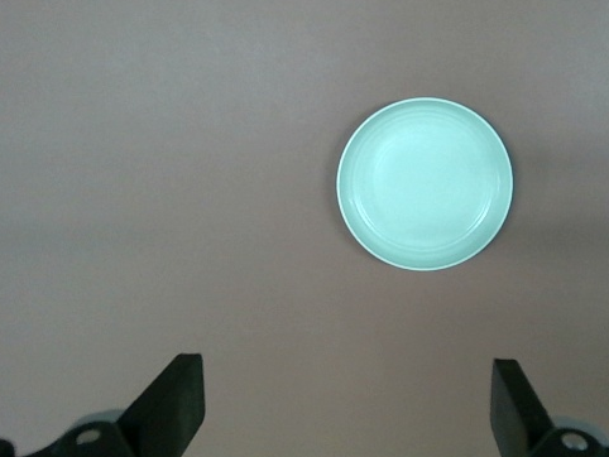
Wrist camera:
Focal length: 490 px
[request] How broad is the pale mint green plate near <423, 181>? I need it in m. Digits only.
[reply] 0.198
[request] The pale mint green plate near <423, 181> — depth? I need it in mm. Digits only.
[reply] 577
